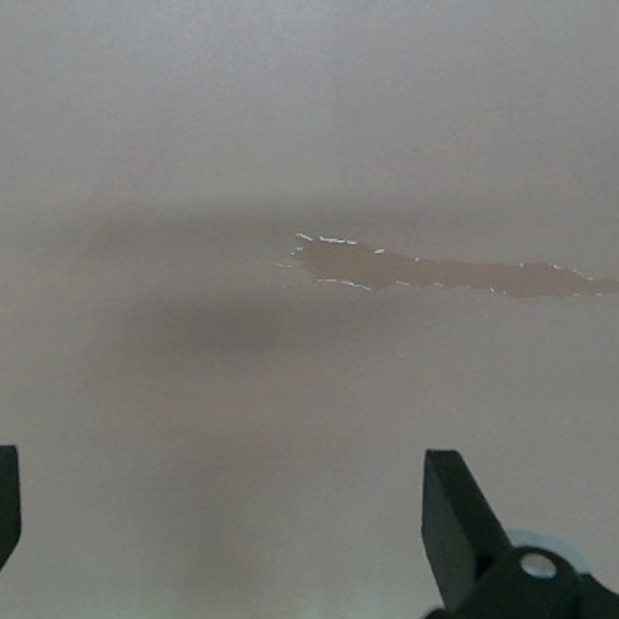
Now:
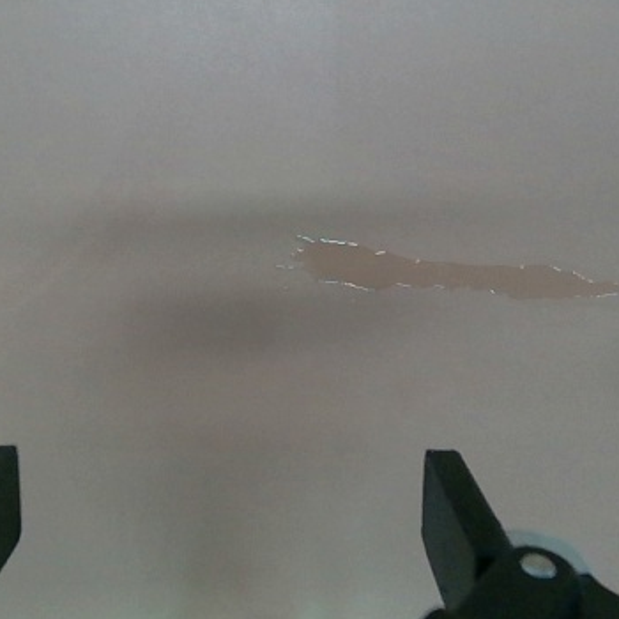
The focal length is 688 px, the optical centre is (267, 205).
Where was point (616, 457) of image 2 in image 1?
[616, 455]
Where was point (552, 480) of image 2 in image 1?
[553, 479]
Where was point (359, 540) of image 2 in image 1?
[360, 540]
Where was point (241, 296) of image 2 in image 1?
[240, 295]
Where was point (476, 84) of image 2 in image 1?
[475, 82]
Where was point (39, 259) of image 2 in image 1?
[38, 258]
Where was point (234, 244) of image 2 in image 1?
[233, 243]
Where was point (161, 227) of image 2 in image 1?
[160, 226]
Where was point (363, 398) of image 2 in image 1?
[363, 397]
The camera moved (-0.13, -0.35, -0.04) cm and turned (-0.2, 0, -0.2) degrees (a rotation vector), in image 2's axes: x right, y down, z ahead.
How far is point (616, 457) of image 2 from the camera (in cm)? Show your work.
In image 1: (616, 455)
Lens distortion: small
Corrected for the turn = (616, 455) rotated by (0.2, 0, 0.2) degrees = (615, 453)
Disparity in y = 453 - 457 = -4 px, too small to triangulate
Estimated depth: about 62.2 cm
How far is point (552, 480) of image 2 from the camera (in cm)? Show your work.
In image 1: (553, 479)
Lens distortion: small
Corrected for the turn = (553, 479) rotated by (0.2, 0, 0.2) degrees = (552, 477)
Disparity in y = 477 - 480 = -3 px, too small to triangulate
Estimated depth: about 62.8 cm
